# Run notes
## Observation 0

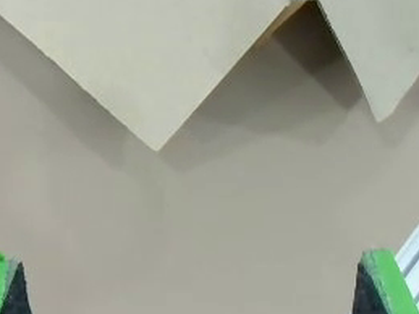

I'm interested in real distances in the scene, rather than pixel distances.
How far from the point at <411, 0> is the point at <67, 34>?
About 22.7 centimeters apart.
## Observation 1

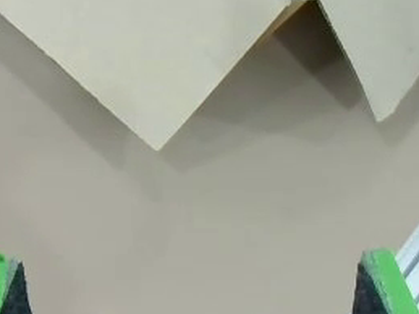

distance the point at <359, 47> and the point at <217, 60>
8.8 centimeters or so.
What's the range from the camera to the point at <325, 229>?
Roughly 41.9 centimeters from the viewpoint.
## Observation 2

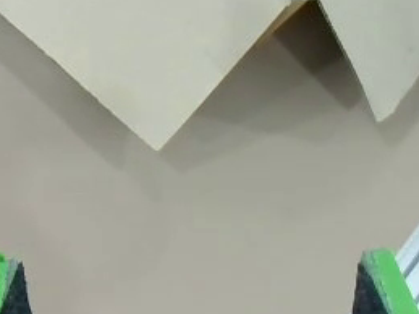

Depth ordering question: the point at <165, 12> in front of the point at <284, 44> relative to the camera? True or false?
true
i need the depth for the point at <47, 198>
Maybe 38.9 centimeters.
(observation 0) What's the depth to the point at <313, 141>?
I'd say 42.2 centimeters.
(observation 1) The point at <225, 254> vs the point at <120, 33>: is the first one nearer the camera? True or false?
false
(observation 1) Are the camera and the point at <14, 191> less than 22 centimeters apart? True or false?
false
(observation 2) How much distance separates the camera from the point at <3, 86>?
Around 38.8 centimeters.
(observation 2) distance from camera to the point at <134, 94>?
I'd say 36.3 centimeters.
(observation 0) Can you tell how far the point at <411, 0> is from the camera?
Depth: 36.5 centimeters.
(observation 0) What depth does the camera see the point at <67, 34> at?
Its depth is about 35.8 centimeters.
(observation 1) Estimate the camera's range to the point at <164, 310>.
The camera is 39.7 centimeters from the point at <164, 310>.
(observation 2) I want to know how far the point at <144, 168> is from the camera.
About 40.1 centimeters from the camera.
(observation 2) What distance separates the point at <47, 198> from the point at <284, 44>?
approx 20.1 centimeters
